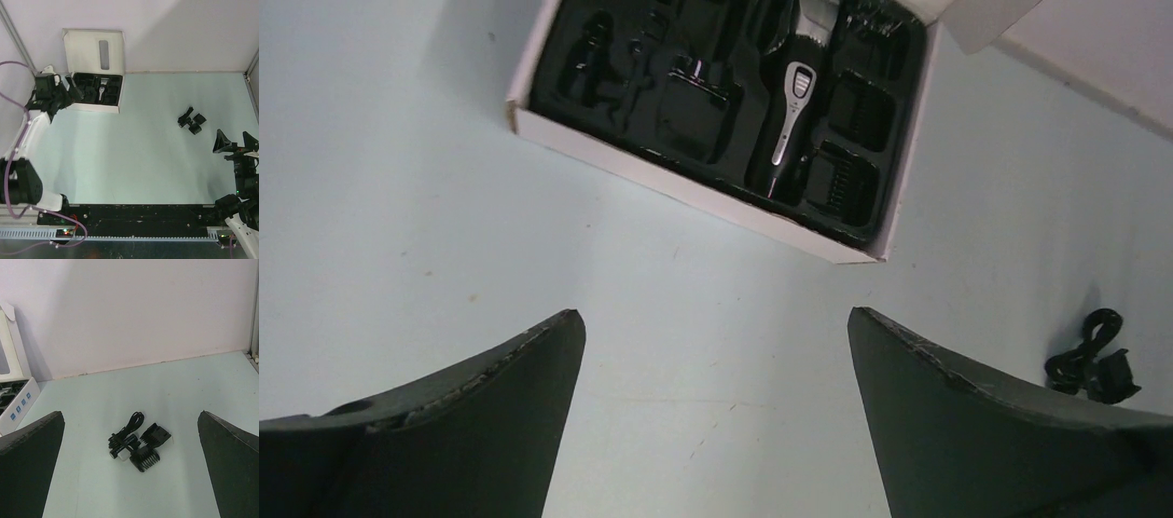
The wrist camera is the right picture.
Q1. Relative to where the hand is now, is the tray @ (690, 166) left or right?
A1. Left.

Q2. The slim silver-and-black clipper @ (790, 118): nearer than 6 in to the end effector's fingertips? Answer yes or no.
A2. No.

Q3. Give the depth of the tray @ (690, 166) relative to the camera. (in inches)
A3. 11.6 in.

